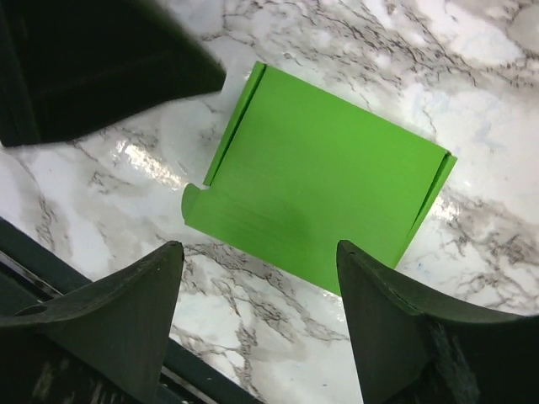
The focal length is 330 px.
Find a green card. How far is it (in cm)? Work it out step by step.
Position in the image: (309, 172)
Edges: (221, 141), (414, 233)
Span in pixels = sqrt((414 - 221)^2 + (233 - 141)^2) = 214 px
Real span ≈ 12.5 cm
Depth = focal length * real span / span in pixels = 330 * 12.5 / 214 = 19.3 cm
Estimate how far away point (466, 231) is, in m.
0.223
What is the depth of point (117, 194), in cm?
23.5
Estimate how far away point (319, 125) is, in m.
0.190
